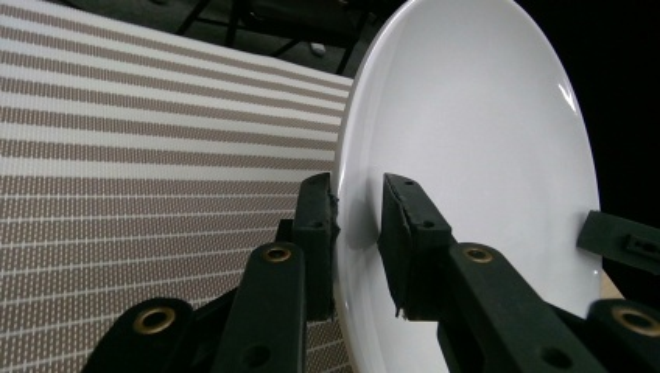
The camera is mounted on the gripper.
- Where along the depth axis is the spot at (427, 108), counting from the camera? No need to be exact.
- Close to 16 centimeters.
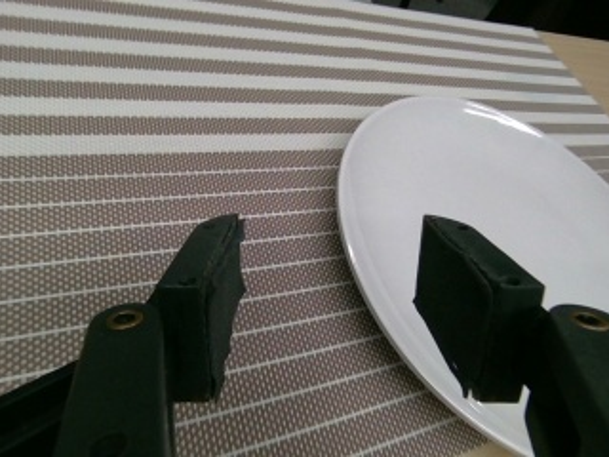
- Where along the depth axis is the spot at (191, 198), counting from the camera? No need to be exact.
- Close to 18 centimeters.
